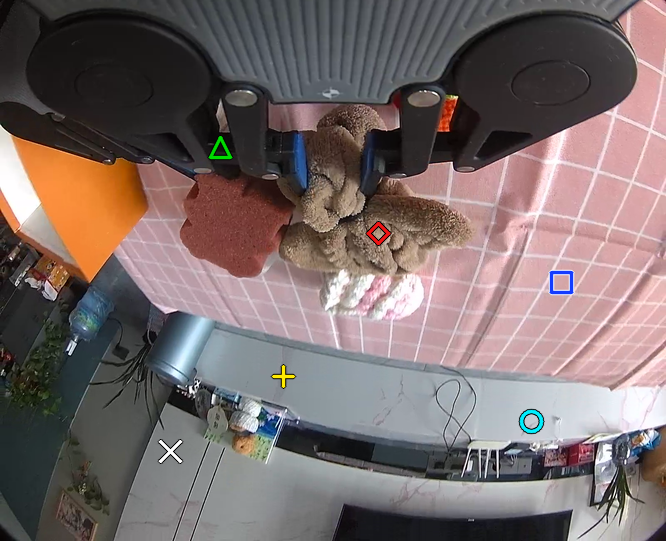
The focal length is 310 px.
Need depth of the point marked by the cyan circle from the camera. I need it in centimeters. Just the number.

107.8

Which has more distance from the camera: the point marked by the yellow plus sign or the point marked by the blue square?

point marked by the yellow plus sign

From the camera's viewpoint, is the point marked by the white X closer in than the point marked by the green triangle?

Nope

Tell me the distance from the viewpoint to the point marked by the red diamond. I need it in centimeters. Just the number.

16.0

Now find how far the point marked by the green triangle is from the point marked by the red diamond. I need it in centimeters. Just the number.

9.5

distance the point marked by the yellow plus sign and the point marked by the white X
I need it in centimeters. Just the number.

88.0

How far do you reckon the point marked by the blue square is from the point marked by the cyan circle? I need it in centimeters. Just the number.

130.7

